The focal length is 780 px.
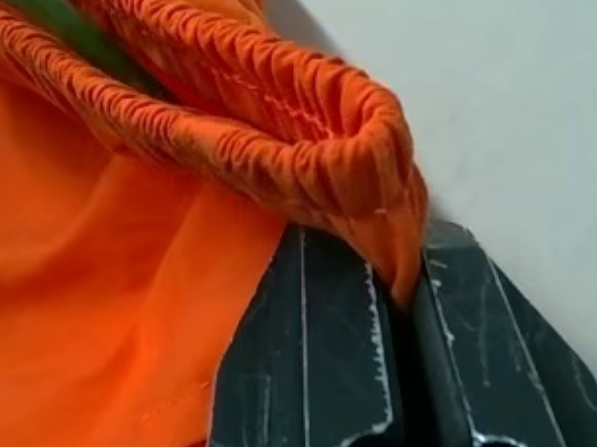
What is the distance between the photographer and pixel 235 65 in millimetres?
87

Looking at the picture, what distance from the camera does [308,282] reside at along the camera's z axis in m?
0.07

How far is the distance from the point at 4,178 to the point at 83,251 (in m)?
0.04

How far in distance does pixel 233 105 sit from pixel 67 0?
3.7 cm

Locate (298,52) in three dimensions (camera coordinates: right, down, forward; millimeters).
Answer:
(0, -18, 82)

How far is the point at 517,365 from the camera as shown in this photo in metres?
0.06

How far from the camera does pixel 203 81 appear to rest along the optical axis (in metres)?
0.09

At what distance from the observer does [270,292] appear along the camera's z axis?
70mm

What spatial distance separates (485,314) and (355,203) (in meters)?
0.01

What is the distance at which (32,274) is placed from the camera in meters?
0.16

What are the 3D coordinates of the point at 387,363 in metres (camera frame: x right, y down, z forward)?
(0.007, 0.011, 0.064)

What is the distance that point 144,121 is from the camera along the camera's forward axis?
0.294 ft

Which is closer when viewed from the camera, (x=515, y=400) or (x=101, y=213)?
(x=515, y=400)

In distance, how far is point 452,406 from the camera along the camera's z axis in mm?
61

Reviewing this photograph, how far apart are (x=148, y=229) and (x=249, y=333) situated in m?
0.08

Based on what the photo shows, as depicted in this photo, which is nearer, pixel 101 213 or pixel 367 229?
pixel 367 229

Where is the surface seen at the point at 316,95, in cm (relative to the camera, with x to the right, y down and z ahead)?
(0.2, -1.3, 7.9)

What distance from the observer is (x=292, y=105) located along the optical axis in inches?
3.23

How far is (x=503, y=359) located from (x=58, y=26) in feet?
0.26
